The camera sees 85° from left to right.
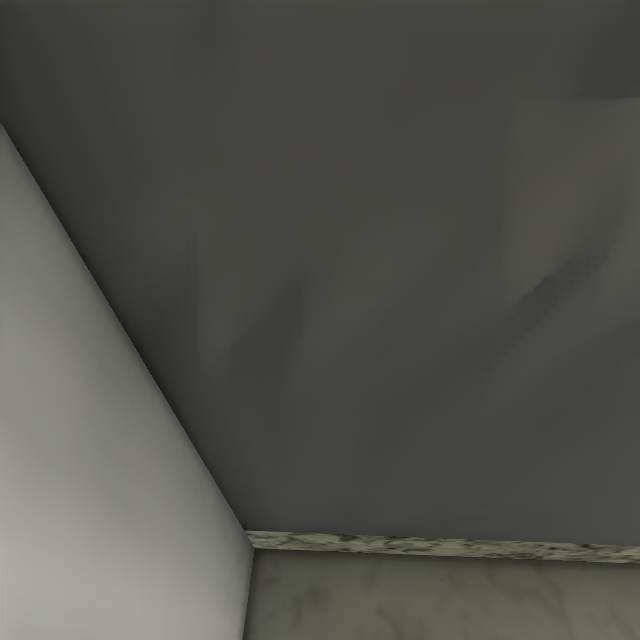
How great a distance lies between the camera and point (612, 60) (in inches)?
2.95

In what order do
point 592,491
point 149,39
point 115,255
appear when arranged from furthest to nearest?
point 592,491
point 115,255
point 149,39

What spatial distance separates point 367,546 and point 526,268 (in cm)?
42.4

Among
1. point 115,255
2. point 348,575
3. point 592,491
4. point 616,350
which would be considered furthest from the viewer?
point 348,575

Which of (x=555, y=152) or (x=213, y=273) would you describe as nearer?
(x=555, y=152)

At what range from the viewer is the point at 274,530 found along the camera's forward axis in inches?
15.03

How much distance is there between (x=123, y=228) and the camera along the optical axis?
109mm

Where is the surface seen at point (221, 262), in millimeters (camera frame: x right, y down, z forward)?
(-33, -19, 118)

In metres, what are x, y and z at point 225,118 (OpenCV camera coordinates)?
(-0.023, -0.049, 0.086)

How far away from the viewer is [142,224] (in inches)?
4.25

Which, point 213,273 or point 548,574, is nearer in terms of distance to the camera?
point 213,273

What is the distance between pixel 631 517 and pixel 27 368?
0.441 m

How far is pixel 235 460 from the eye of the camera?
0.242 meters

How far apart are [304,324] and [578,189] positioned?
0.096 metres

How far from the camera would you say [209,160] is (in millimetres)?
93

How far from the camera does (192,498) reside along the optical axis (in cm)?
22.7

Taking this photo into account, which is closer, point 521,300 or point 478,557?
point 521,300

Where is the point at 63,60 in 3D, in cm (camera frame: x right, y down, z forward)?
(-5.7, -5.8, 7.8)

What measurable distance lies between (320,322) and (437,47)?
3.54 inches

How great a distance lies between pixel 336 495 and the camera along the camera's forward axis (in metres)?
0.289

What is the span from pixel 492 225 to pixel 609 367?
0.332 ft

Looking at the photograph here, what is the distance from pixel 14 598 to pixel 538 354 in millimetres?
193

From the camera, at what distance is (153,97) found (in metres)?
0.083
